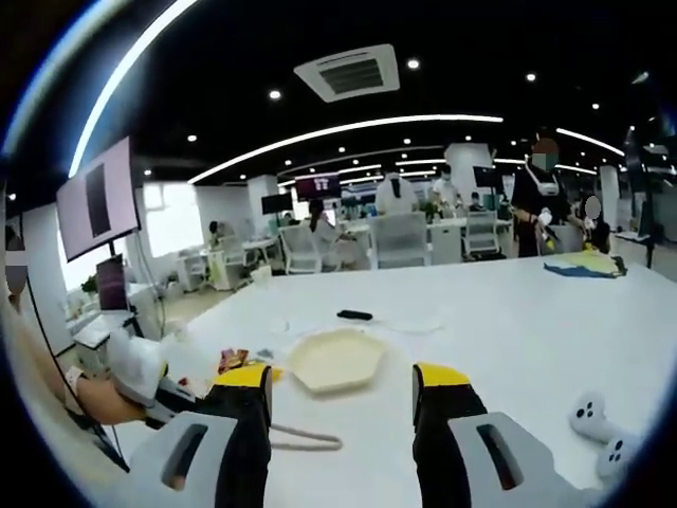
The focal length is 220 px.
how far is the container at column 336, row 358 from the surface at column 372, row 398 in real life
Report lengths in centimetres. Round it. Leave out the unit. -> 15
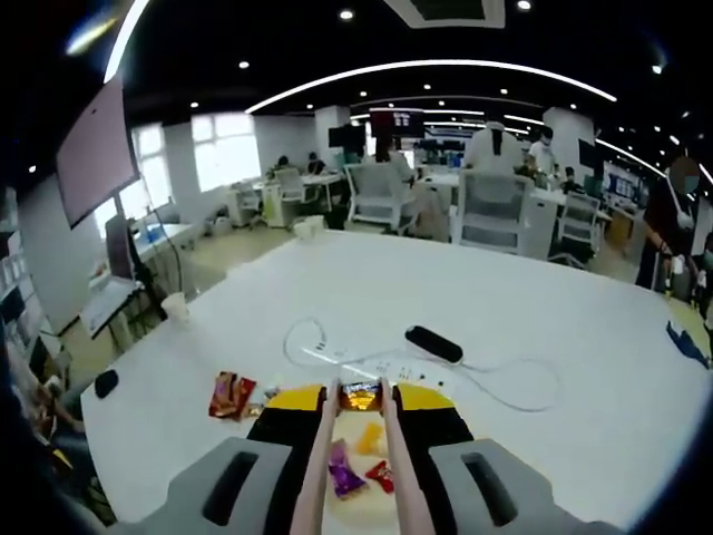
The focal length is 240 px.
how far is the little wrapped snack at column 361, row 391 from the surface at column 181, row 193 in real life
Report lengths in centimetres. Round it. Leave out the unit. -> 501
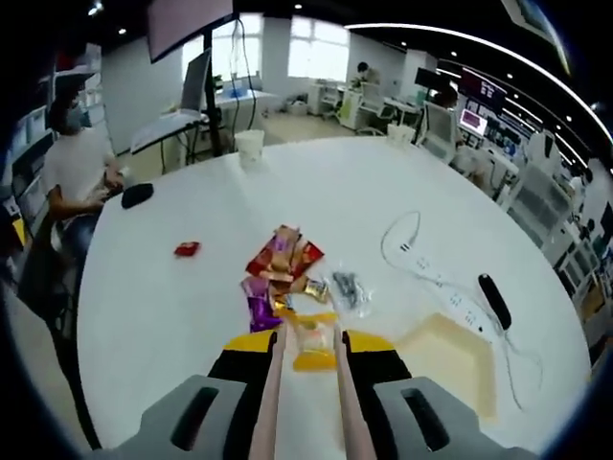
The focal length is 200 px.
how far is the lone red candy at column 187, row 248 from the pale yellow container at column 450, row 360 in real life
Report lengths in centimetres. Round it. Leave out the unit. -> 40
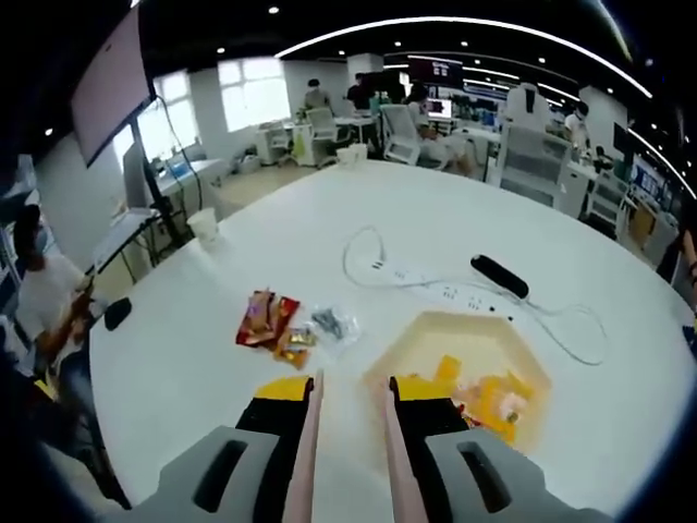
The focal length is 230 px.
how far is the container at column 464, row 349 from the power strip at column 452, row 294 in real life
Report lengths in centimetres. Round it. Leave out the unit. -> 10
